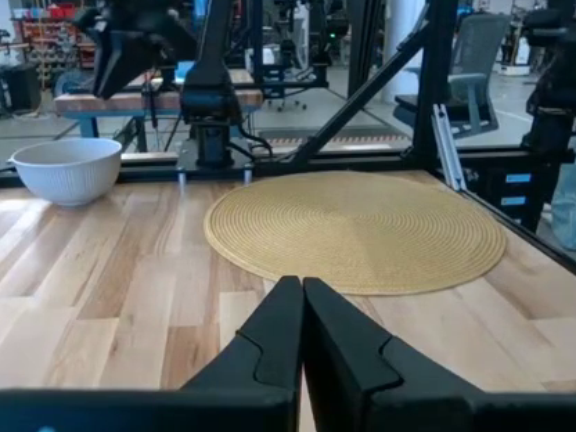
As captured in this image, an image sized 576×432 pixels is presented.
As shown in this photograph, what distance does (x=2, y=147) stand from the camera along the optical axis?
11.446ft

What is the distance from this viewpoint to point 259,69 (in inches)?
84.33

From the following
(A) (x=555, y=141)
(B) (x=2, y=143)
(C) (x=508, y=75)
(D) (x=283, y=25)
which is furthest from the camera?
(C) (x=508, y=75)

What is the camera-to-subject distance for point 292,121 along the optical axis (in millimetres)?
3447

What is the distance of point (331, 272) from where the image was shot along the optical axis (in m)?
0.47

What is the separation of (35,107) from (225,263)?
469.2 cm

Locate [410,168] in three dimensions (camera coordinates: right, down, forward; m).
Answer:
(0.215, -0.084, 0.803)

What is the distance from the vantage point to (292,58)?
7.409 feet

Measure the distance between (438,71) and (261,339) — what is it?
75.0cm

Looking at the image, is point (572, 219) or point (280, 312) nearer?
point (280, 312)

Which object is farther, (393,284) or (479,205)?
(479,205)

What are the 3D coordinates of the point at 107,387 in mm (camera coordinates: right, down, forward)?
(-133, 126, 320)

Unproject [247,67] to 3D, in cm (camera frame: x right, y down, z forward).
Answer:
(-20.2, -72.6, 219.3)

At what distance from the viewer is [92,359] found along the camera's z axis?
34.8cm

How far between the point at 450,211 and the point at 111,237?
0.45 metres

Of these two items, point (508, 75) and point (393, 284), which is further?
point (508, 75)

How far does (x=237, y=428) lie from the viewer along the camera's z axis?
34 mm

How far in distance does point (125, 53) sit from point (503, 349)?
1.585ft

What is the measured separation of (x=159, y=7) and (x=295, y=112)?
3.17 metres

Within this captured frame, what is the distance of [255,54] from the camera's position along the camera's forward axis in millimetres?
2113

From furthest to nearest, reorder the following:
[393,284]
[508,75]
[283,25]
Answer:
[508,75] → [283,25] → [393,284]

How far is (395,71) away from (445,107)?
0.10 meters

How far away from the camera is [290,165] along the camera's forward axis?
772 mm
